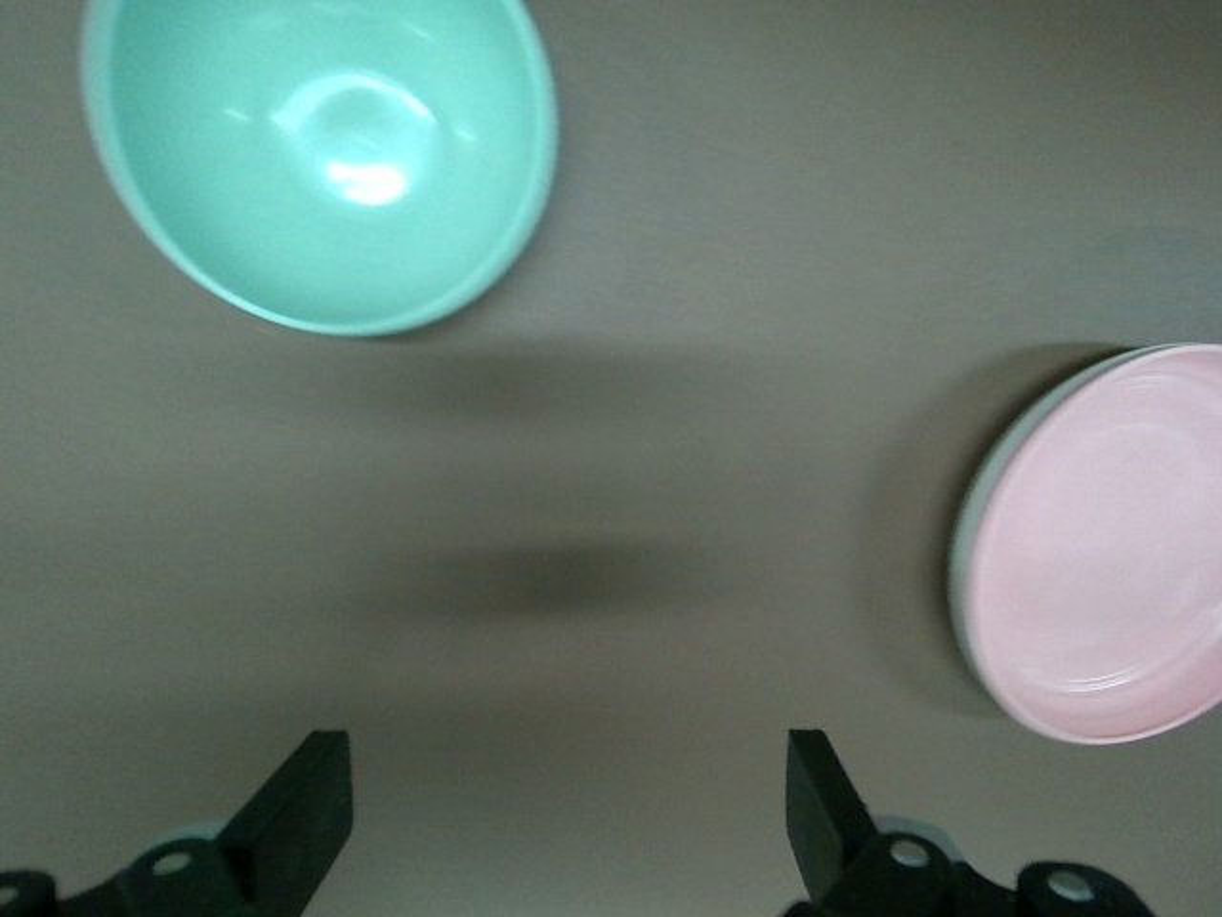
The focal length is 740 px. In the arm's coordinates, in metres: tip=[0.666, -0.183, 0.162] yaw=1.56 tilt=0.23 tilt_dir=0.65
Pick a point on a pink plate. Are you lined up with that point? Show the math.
Pink plate: at (1117, 545)
Where the gripper would land: (537, 506)
Error right in the picture ≈ 0.285 m
Error up in the picture ≈ -0.037 m
Picture right, in the arm's axes = (cos(yaw), sin(yaw)) = (cos(1.56), sin(1.56)) = (0.011, 1.000)
Picture up, in the arm's axes = (-sin(yaw), cos(yaw)) = (-1.000, 0.011)
Move = error right * picture right + error up * picture up = 0.285 * (0.011, 1.000) + (-0.037) * (-1.000, 0.011) = (0.040, 0.285) m
Target = tip + move = (0.666, -0.183) + (0.040, 0.285) = (0.706, 0.102) m
Length of the move = sqrt(0.040^2 + 0.285^2) = 0.288 m
Lined up (within 0.02 m)? 0.288 >= 0.02, so no
